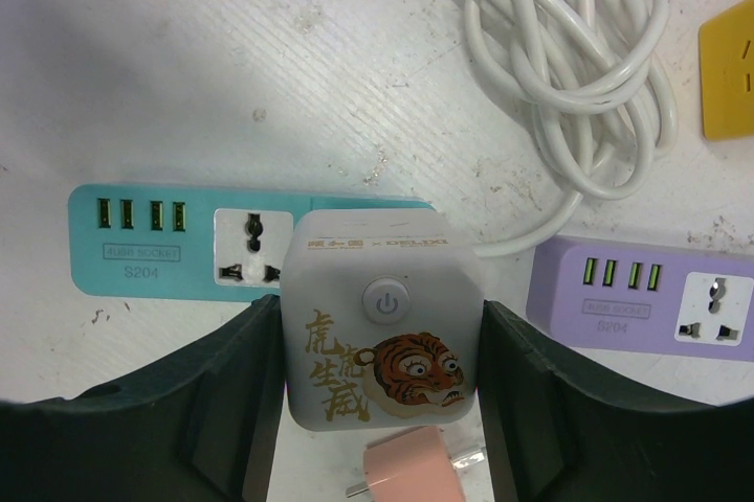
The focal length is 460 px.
Carrying the purple power strip located at [617, 316] to the white plug located at [379, 284] means a horizontal move to the left in the frame.
the depth move for the white plug located at [379, 284] to reach the purple power strip located at [617, 316], relative to the camera, is farther
